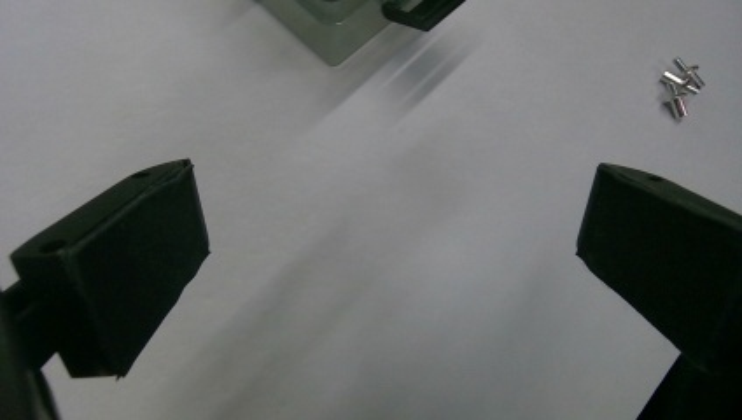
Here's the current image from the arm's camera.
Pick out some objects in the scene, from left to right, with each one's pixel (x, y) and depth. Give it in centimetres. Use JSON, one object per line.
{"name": "black plastic part", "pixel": [109, 272], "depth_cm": 7.5}
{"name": "small silver metal pin", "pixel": [667, 77], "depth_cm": 18.6}
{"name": "black plastic part", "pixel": [674, 254], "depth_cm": 8.4}
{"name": "small silver metal pin", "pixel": [676, 104], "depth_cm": 18.3}
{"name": "small silver metal pin", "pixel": [695, 79], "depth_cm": 18.7}

